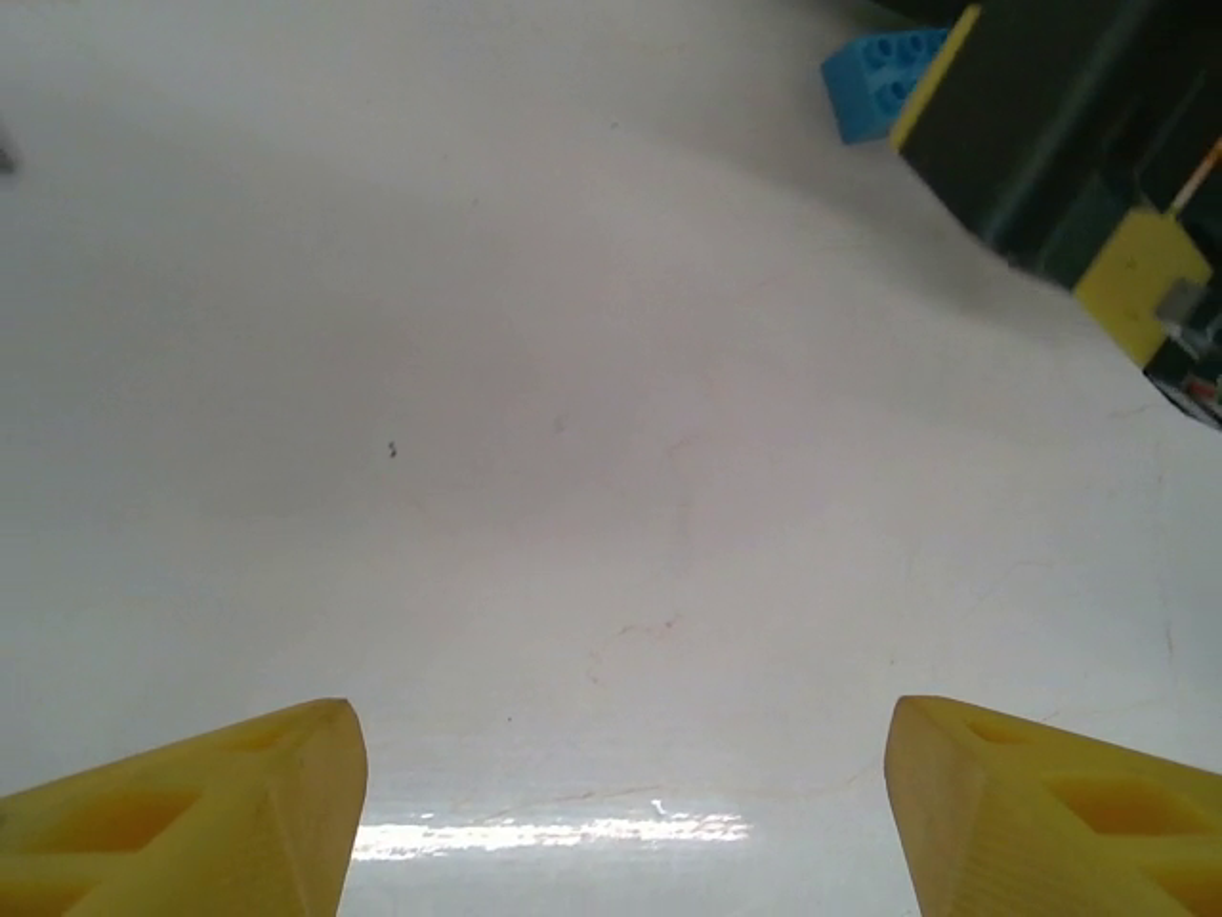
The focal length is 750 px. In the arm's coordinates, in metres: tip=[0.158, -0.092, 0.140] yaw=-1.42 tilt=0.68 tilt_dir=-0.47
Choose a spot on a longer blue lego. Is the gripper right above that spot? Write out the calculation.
Longer blue lego: at (875, 71)
Where the gripper would land: (429, 621)
Offset right in the image: about 0.151 m
Offset up in the image: about 0.187 m
Image right, in the arm's axes = (cos(yaw), sin(yaw)) = (cos(-1.42), sin(-1.42)) = (0.150, -0.989)
Image up, in the arm's axes = (-sin(yaw), cos(yaw)) = (0.989, 0.150)
Move = offset right * image right + offset up * image up = 0.151 * (0.150, -0.989) + 0.187 * (0.989, 0.150) = (0.208, -0.121) m
Target = tip + move = (0.158, -0.092) + (0.208, -0.121) = (0.366, -0.213) m
Distance to move = sqrt(0.208^2 + (-0.121)^2) = 0.241 m
Lined up (within 0.02 m)? 0.241 >= 0.02, so no
